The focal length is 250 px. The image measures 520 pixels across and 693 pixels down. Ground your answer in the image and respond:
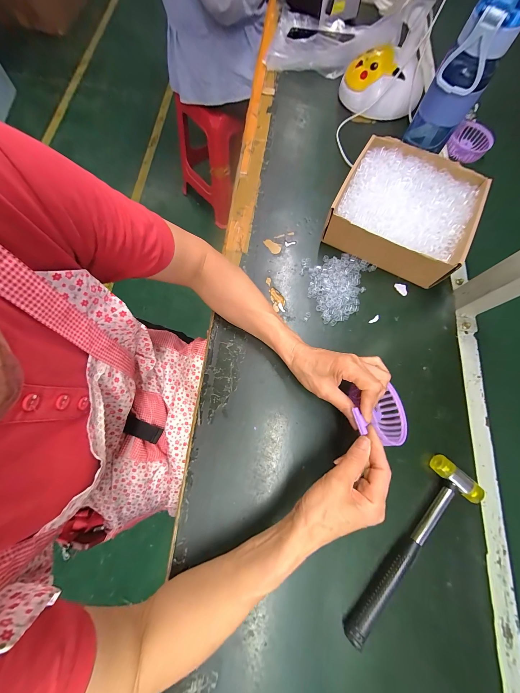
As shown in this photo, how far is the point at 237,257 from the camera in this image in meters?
0.432

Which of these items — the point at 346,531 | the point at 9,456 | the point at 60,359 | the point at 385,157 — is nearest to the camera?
the point at 9,456

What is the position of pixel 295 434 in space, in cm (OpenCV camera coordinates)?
(5.0, 12.5, 35.1)

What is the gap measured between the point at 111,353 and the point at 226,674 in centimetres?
38.6

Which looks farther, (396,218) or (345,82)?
(345,82)

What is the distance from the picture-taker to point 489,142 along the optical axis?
53.3 centimetres

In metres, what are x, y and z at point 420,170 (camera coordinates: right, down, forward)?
(0.271, -0.299, 0.417)

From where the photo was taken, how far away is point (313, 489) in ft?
0.836

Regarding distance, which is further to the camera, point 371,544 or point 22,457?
point 371,544

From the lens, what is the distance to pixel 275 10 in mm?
625

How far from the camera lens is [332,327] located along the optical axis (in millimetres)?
401

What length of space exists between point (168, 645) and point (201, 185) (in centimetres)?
139.4

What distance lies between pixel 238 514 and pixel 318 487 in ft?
0.452

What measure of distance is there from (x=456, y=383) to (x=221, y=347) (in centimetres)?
36.5

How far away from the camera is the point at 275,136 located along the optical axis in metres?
0.531

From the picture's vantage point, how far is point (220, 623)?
0.767 ft

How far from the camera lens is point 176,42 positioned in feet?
2.409

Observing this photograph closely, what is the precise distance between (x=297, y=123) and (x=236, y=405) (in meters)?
0.596

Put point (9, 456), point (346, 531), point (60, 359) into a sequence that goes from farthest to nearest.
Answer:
1. point (346, 531)
2. point (60, 359)
3. point (9, 456)

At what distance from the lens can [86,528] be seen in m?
0.385

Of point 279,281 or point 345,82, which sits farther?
point 345,82

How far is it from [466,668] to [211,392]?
437 millimetres

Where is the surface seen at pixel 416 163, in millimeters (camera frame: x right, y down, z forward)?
(265, -311, 418)
